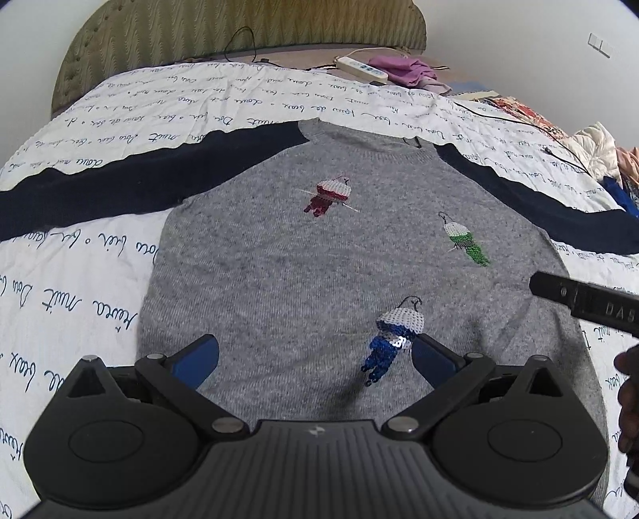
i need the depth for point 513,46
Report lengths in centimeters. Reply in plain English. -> Point 513,46 lies at roughly 113.8cm from the camera.
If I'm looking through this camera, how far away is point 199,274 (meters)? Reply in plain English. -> Measured from the camera, point 199,274 is 0.206m away.
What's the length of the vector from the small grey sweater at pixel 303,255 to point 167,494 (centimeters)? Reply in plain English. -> The estimated distance from point 167,494 to the small grey sweater at pixel 303,255 is 20.4cm.
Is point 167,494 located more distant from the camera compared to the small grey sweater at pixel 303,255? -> No.
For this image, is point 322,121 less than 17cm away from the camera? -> No.
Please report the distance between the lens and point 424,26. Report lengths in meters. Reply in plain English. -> From the lens, point 424,26 is about 1.391m away.
